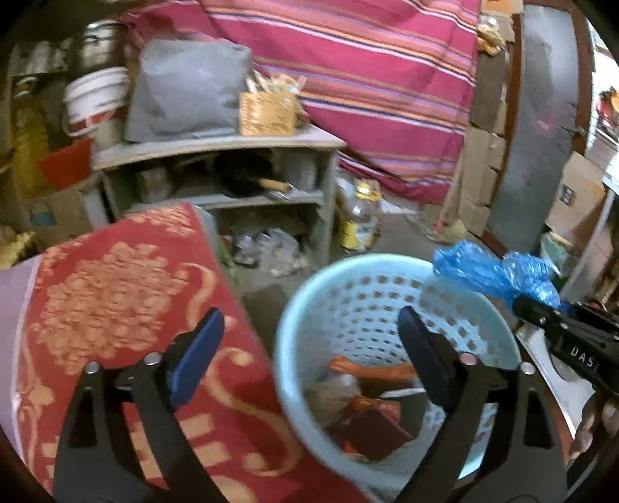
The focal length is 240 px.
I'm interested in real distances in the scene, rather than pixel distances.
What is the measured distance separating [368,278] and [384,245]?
3.252 feet

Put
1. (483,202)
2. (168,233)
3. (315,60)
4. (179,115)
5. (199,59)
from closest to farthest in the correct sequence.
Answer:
1. (168,233)
2. (199,59)
3. (179,115)
4. (315,60)
5. (483,202)

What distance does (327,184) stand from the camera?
0.737 meters

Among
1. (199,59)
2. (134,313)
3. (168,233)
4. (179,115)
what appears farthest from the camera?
(179,115)

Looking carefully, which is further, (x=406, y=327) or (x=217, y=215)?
(x=217, y=215)

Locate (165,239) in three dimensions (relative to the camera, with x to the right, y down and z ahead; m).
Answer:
(-0.208, -0.009, 0.300)

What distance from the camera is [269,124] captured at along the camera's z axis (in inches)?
23.64

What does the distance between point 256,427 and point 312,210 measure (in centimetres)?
82.7

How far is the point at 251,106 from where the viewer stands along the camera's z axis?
0.568 meters

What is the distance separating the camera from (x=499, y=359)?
7.01 inches

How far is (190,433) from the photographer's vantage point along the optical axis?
116 mm

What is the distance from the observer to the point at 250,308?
816 millimetres

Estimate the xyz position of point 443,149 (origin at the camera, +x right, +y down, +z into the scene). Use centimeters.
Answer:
(77.6, -56.1, 115.2)

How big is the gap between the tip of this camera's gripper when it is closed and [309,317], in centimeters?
10.3

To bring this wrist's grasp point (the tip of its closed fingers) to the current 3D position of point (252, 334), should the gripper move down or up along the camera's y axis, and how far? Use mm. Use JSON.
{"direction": "down", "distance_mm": 45}

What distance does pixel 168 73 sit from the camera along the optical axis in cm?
48.3

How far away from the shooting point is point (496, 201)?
1185 mm

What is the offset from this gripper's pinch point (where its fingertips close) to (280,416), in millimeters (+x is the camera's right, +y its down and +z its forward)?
(-20, 86, 7)

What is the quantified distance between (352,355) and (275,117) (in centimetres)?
60.7

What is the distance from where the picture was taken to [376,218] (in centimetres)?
108.2

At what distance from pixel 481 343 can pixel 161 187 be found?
36.16 inches

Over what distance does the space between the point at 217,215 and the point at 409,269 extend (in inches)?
32.38

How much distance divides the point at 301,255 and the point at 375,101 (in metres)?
0.770

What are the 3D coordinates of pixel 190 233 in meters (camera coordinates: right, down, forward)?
(-0.173, -0.018, 0.317)

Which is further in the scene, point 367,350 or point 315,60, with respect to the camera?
point 315,60

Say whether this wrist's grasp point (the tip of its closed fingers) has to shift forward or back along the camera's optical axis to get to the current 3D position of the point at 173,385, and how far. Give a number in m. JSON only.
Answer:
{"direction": "back", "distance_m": 0.072}

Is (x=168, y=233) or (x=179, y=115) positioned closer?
(x=168, y=233)
